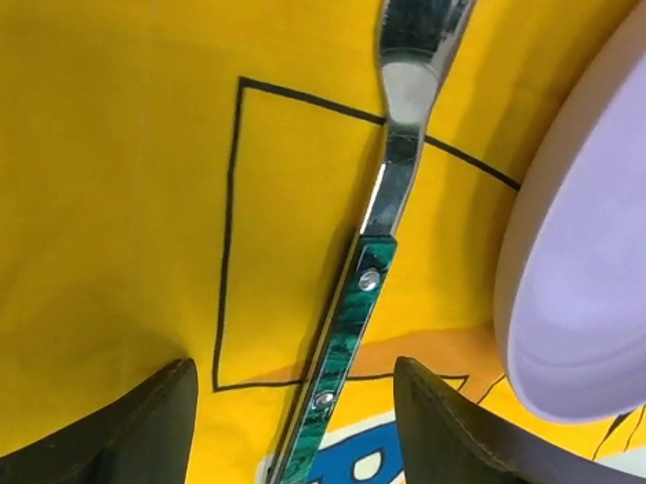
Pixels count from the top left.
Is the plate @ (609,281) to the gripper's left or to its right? Right.
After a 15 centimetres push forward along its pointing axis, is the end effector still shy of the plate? Nope.
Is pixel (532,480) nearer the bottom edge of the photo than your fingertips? Yep.
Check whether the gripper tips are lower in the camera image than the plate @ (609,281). Yep.
